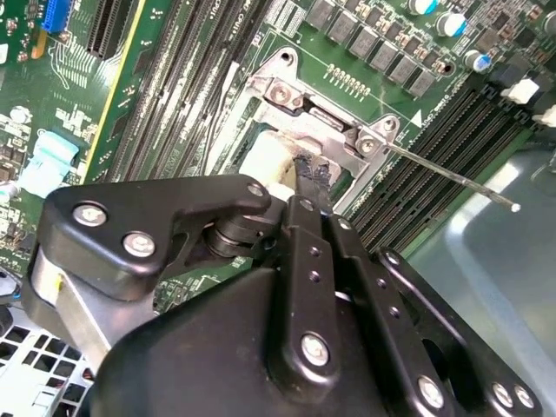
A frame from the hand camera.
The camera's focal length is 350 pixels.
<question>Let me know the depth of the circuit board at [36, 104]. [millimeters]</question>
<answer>155</answer>
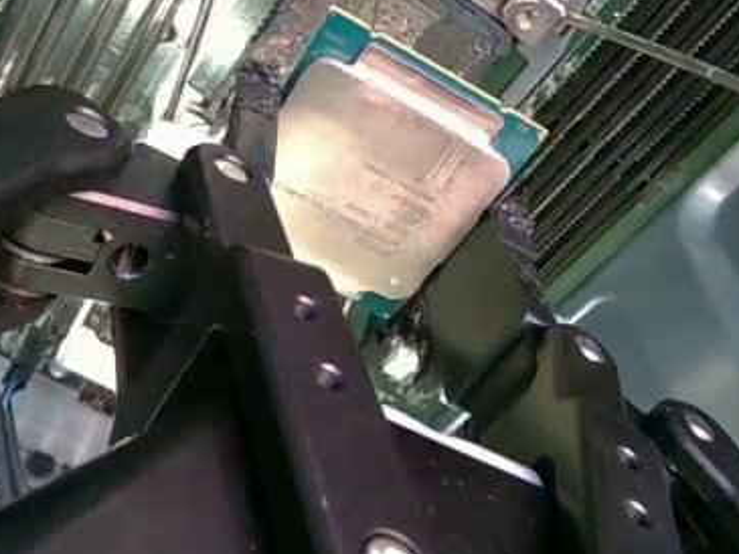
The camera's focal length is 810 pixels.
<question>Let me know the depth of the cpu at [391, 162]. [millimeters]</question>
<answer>143</answer>
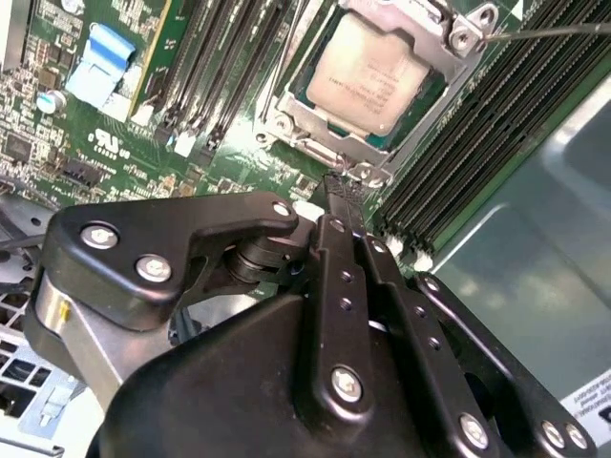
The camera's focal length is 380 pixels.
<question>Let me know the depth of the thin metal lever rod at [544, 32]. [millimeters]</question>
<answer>125</answer>
